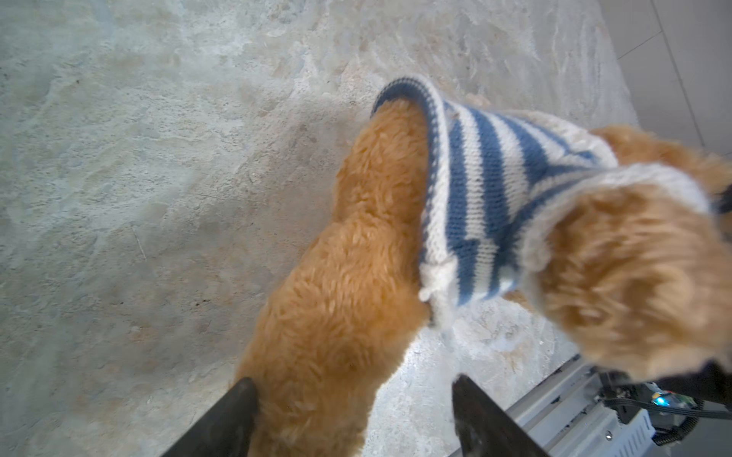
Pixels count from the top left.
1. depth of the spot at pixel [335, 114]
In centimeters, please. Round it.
Somewhere near 24 centimeters.
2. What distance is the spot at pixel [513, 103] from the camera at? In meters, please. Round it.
Maybe 0.35 meters.
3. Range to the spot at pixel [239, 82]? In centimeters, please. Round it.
Somewhere near 21 centimeters.
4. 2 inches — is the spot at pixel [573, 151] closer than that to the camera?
No.
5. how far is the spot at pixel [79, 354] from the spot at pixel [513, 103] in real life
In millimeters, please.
I'd say 493 millimeters.
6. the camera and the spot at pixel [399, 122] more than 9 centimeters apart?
Yes.
